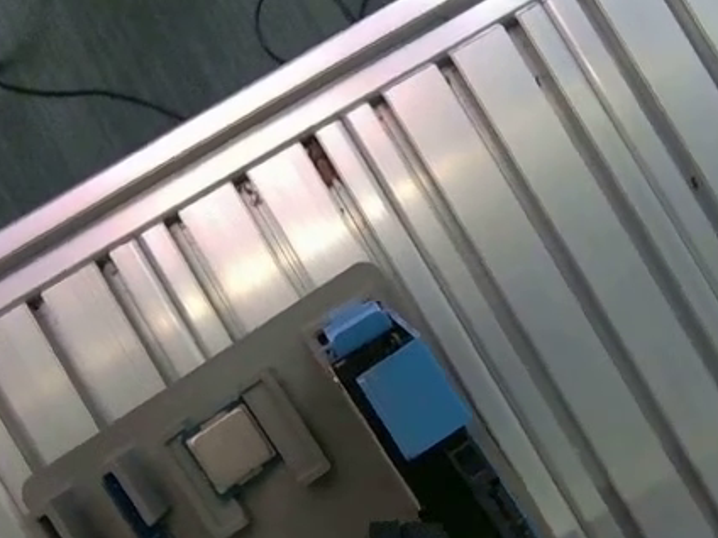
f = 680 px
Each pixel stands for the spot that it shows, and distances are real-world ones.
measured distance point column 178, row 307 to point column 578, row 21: 25 centimeters
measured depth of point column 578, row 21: 35 centimeters
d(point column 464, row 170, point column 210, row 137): 13 centimeters
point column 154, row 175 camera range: 34 centimeters
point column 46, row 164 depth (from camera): 119 centimeters
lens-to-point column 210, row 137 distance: 34 centimeters
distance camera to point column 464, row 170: 34 centimeters
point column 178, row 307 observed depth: 34 centimeters
